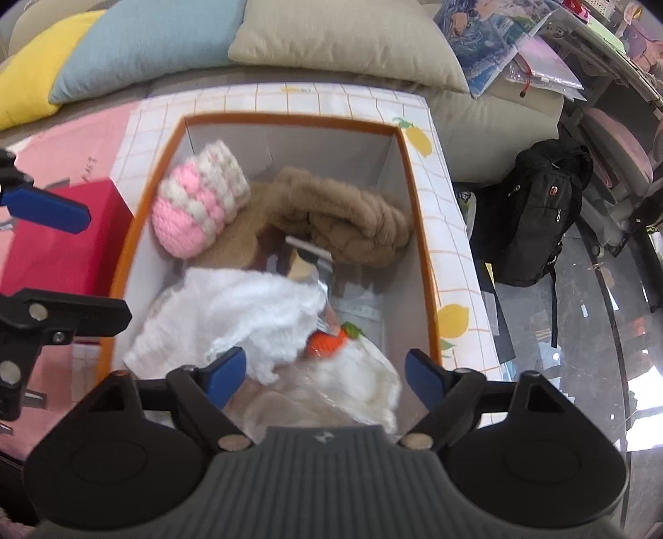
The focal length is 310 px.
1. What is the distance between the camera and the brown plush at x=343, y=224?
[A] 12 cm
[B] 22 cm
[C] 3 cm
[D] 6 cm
B
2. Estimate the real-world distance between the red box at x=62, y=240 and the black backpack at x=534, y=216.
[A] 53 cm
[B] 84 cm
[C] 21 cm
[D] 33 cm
B
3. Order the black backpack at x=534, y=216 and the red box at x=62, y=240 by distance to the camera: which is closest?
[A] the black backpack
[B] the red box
B
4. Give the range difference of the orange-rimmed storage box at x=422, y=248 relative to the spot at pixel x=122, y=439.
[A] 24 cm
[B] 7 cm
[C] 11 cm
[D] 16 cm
D
